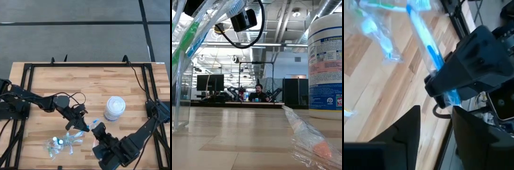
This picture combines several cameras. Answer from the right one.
Compute the x-y correction (tool frame, no approach) needed to point the gripper at the wrapped blue toothbrush at <424, 40>. (Unit: m) Count right and up as positive. -0.008, 0.044
how much further forward from the gripper tips to the wrapped blue toothbrush at <424, 40>
(Unit: m) 0.060
